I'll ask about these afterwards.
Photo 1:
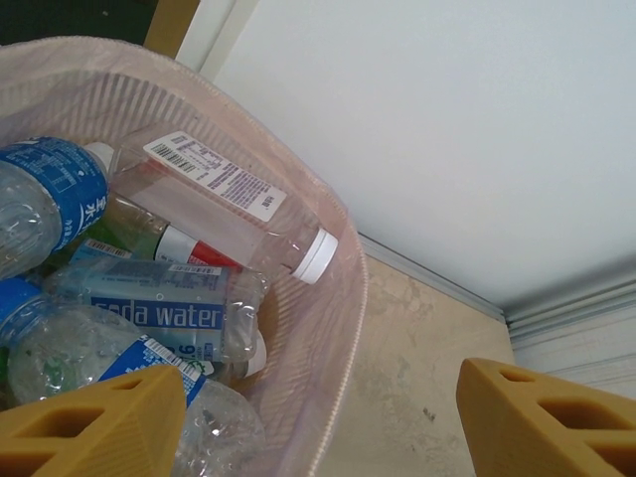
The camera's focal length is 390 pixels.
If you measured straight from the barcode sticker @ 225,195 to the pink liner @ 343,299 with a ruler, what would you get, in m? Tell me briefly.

approx 0.107 m

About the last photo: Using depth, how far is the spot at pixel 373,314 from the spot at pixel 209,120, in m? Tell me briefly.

About 0.507 m, straight-line.

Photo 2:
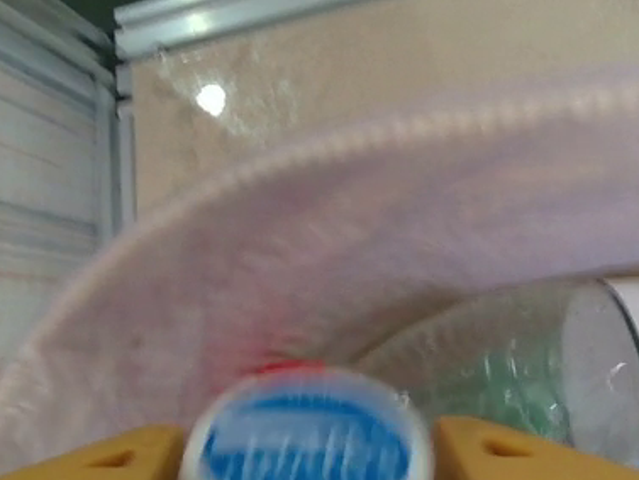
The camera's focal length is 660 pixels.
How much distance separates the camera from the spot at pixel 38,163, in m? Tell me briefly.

0.451 m from the camera.

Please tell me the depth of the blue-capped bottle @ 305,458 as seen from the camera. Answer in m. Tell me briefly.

Close to 0.077 m.

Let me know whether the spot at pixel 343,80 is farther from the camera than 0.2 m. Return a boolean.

true

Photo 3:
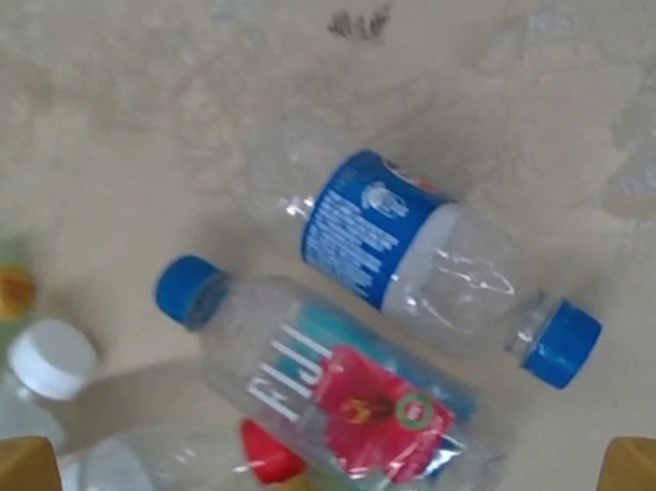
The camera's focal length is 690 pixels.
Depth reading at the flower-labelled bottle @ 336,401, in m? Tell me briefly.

0.258 m.

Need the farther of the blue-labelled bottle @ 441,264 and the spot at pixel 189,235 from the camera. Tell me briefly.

The farther one is the spot at pixel 189,235.

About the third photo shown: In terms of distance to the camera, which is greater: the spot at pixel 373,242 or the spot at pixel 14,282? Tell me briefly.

That would be the spot at pixel 14,282.

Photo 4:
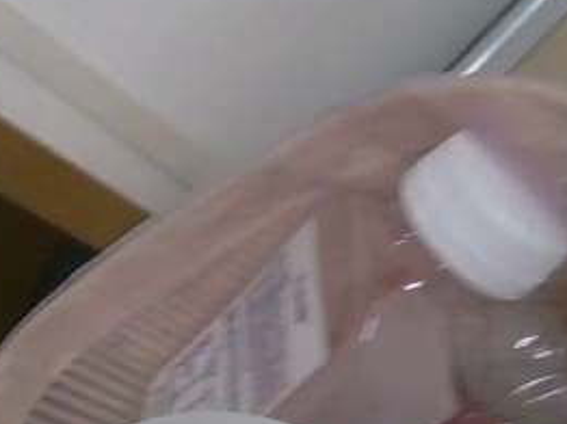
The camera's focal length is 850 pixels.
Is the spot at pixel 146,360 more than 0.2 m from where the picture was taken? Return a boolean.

true

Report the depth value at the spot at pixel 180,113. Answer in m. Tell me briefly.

I'd say 0.618 m.

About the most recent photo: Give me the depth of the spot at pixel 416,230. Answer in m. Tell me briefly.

Its depth is about 0.205 m.

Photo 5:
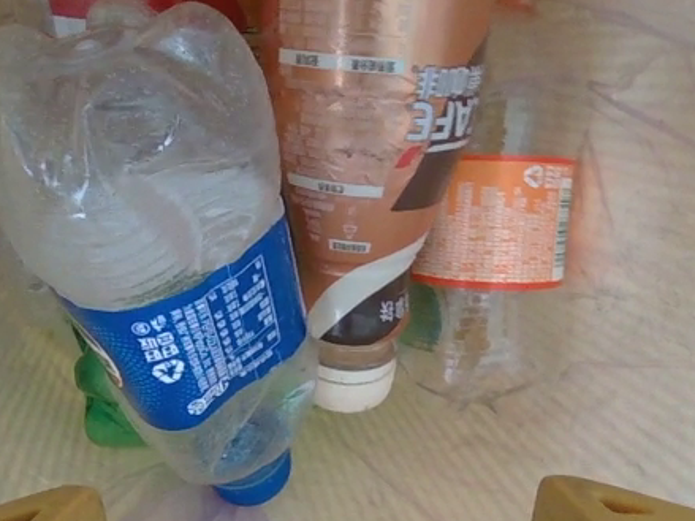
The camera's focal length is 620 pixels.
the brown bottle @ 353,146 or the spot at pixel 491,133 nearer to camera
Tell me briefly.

The brown bottle @ 353,146 is in front.

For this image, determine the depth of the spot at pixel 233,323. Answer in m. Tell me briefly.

It's 0.136 m away.

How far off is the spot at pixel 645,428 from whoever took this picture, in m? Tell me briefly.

Looks like 0.191 m.

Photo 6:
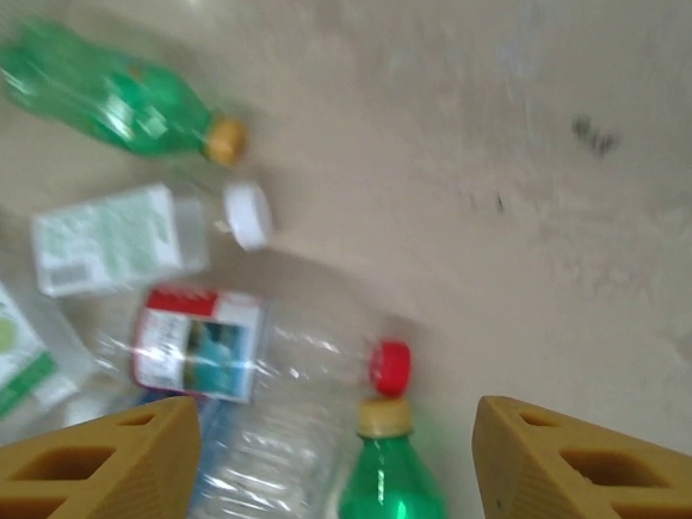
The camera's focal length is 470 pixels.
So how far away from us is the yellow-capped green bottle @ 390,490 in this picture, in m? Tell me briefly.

0.249 m or so.

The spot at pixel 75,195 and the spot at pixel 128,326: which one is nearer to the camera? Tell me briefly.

That would be the spot at pixel 128,326.

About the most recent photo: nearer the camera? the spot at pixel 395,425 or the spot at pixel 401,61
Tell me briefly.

Closer: the spot at pixel 395,425

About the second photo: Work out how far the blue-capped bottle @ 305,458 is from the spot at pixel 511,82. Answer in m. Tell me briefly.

Best guess: 0.354 m.

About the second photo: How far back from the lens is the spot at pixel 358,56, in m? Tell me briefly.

That's 0.423 m.

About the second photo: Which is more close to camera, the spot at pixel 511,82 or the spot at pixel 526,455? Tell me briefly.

The closer one is the spot at pixel 526,455.

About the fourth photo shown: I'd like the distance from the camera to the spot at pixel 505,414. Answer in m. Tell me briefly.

0.217 m or so.

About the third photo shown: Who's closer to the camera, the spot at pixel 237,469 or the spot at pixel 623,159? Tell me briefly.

The spot at pixel 623,159 is the nearer one.

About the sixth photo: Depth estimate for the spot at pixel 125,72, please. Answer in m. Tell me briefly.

Around 0.281 m.

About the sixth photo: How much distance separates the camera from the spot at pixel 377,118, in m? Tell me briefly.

Close to 0.319 m.

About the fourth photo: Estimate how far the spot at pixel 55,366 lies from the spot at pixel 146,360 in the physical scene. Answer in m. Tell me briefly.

About 0.032 m, straight-line.

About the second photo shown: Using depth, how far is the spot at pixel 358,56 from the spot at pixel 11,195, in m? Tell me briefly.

0.245 m

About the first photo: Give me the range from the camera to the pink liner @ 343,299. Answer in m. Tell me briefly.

0.269 m.

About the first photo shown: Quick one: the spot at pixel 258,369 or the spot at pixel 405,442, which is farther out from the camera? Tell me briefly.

The spot at pixel 405,442 is further.

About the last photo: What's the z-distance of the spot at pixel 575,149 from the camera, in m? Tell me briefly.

Approximately 0.303 m.

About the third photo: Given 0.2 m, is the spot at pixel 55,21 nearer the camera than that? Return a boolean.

false

